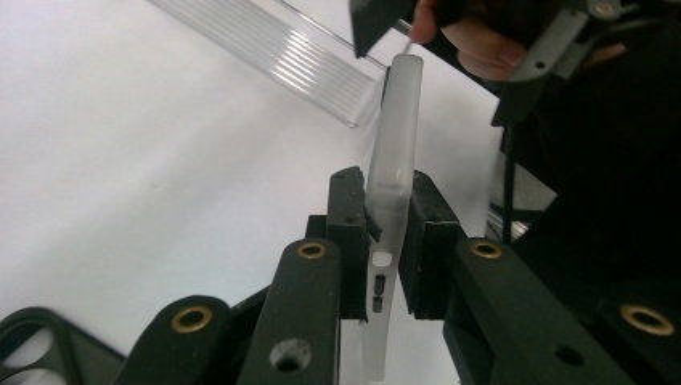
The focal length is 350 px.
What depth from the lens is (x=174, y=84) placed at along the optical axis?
284 mm

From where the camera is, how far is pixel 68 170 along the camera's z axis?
0.703 ft

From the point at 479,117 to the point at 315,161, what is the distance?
258 millimetres

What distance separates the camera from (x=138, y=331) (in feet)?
0.605

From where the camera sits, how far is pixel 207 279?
0.213m

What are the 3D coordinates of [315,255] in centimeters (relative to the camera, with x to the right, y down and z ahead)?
(-0.5, 1.3, 7.3)

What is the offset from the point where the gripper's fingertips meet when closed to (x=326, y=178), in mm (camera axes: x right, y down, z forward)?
(-21, -14, 183)

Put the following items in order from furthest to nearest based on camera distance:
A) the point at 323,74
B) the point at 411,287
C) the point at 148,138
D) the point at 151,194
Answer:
the point at 323,74 > the point at 148,138 > the point at 151,194 > the point at 411,287

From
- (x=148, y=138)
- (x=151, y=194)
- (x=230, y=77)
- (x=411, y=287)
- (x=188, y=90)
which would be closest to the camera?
(x=411, y=287)

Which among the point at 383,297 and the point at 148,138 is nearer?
the point at 383,297

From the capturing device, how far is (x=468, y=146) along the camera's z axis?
1.325 ft

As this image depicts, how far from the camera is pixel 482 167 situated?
39.4cm

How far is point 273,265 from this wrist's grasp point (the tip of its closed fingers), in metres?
0.143

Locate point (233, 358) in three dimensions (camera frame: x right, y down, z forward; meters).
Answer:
(-0.018, 0.029, 0.060)

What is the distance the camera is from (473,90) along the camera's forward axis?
1.566 feet

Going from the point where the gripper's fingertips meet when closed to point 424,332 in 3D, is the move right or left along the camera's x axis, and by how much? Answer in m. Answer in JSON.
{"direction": "right", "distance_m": 0.052}

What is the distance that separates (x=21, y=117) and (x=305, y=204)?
19.2cm

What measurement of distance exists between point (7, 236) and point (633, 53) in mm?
391

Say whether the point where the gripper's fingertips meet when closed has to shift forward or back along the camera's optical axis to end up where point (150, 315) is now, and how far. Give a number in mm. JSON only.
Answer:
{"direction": "forward", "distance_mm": 79}

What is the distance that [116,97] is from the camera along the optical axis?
25.6 centimetres

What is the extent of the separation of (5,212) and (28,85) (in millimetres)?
98

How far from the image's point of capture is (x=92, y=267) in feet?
0.628

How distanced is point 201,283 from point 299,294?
17.1 cm

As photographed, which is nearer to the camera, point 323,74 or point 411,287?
point 411,287

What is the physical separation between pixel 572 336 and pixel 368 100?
34.5 cm

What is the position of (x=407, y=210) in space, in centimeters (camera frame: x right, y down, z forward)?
(1.7, 0.5, 8.9)
